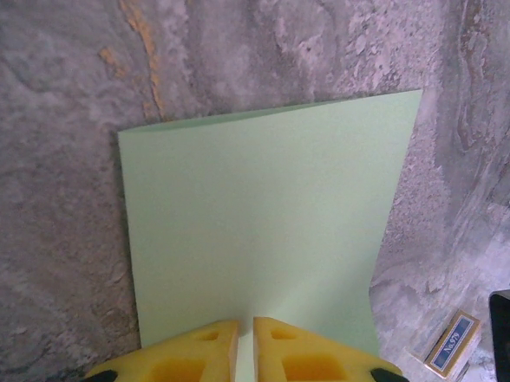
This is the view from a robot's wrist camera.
> Please say distance from gripper finger tip until the sheet near (x=267, y=225). I need it in inches.
1.3 inches
